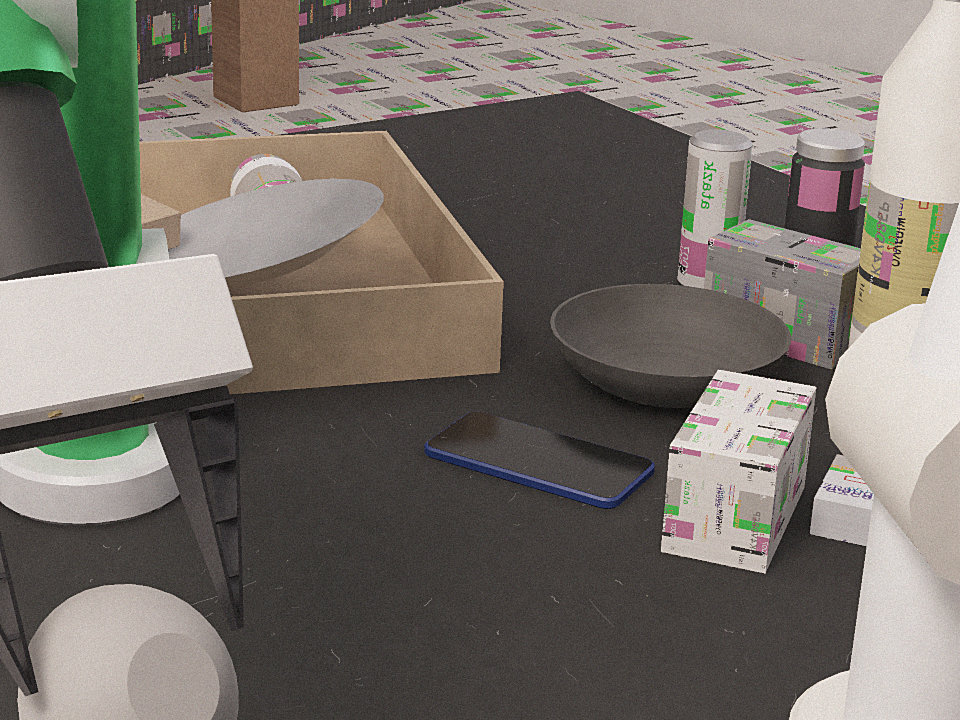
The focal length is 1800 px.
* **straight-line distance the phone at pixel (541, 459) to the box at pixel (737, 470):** 0.2 m
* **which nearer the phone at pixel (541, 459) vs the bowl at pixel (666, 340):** the phone
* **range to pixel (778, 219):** 1.7 m
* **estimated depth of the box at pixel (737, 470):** 1.1 m
